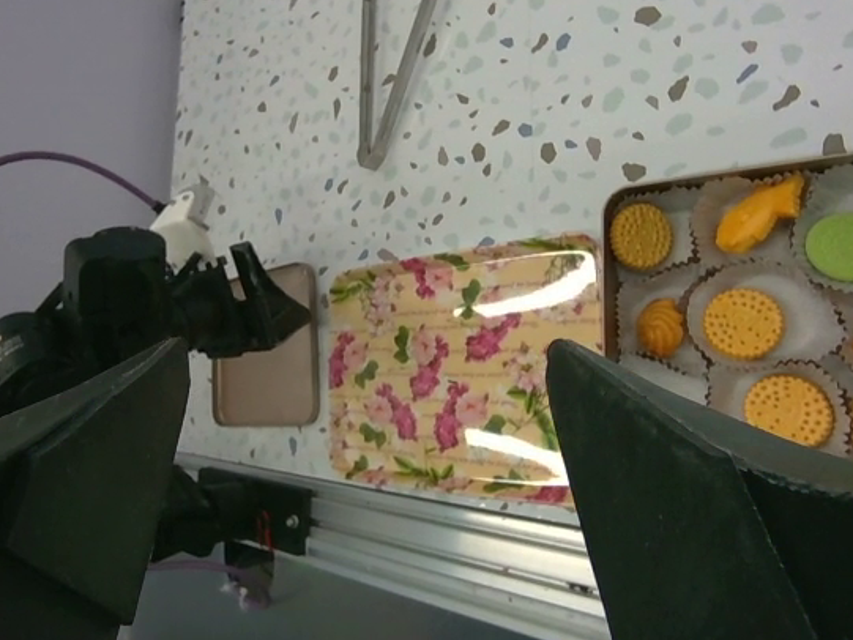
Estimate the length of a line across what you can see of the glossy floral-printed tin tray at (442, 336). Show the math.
Physical span ≈ 21.3 cm
Opposite edges: (462, 492), (467, 252)
Apparent span = sqrt((467 - 462)^2 + (492 - 252)^2) = 240 px
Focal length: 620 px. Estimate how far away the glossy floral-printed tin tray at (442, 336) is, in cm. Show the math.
Distance from the camera = focal length * physical span / apparent span = 620 * 21.3 / 240 = 55.0 cm
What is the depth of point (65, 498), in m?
0.09
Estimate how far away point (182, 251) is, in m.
0.55
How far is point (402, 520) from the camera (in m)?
0.59
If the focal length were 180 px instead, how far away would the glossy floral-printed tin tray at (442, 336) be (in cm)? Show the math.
Distance from the camera = focal length * physical span / apparent span = 180 * 21.3 / 240 = 16.0 cm
